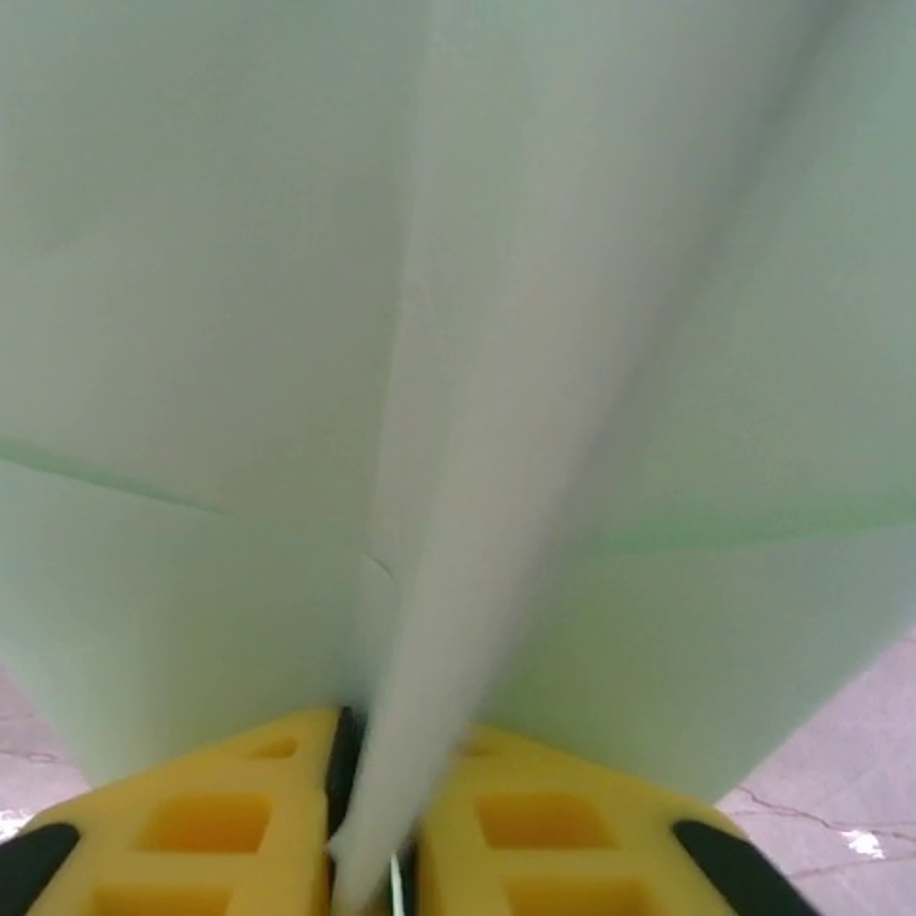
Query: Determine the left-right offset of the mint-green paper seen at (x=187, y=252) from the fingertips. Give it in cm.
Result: Left: 1.8 cm.
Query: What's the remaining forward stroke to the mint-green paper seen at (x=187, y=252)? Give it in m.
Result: 0.006 m.
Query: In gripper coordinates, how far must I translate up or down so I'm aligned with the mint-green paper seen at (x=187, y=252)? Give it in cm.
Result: Up: 5.8 cm.
